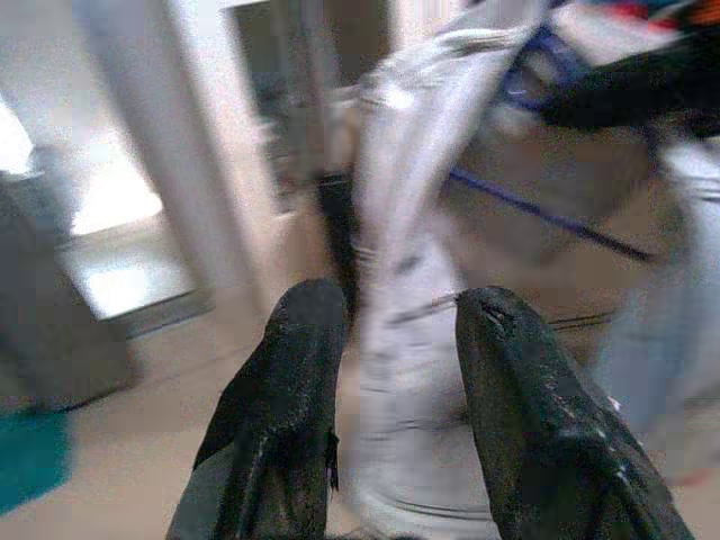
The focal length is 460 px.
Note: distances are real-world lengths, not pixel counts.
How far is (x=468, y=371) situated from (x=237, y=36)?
64.8 cm

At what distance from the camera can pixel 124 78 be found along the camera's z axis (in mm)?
882

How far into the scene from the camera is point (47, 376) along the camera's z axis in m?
0.955

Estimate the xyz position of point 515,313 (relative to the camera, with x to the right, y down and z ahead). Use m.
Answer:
(0.026, 0.007, 0.078)

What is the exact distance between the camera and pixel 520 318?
0.076 meters

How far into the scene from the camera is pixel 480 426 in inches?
3.13

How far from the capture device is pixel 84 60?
89.7cm

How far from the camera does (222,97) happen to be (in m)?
0.648

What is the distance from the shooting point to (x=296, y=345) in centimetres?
7.4

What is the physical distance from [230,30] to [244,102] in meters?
0.099

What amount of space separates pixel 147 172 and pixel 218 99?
1.433 feet

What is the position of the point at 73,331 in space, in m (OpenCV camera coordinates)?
(-0.601, 0.127, 0.932)

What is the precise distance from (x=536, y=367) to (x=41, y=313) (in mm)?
1057

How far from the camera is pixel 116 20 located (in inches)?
33.06

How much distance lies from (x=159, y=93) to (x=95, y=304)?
452 mm

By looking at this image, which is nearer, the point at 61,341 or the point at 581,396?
the point at 581,396

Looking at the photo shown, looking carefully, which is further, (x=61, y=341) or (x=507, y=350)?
(x=61, y=341)

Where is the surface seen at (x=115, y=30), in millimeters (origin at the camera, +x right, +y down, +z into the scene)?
(-468, -446, 847)

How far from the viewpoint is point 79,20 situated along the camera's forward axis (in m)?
0.840

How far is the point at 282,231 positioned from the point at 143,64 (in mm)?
435
